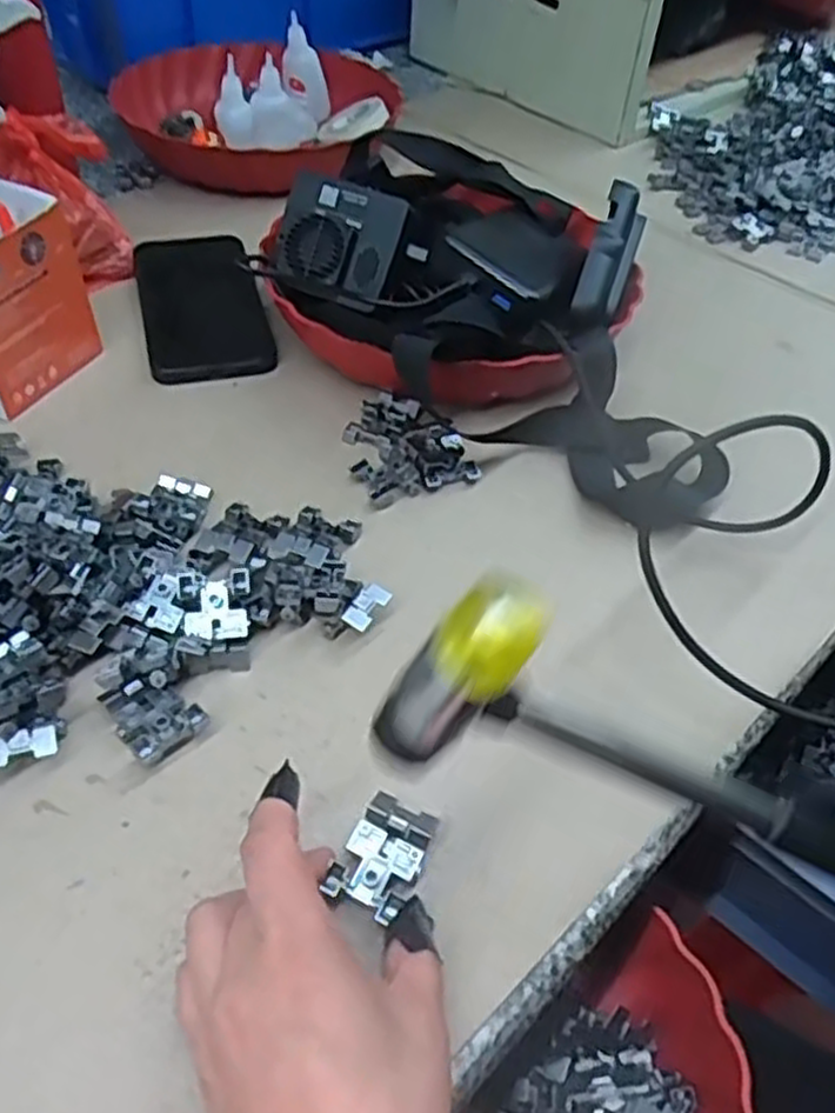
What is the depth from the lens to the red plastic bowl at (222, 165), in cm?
78.9
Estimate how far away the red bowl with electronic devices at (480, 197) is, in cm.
56.9
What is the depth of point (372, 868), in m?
0.33
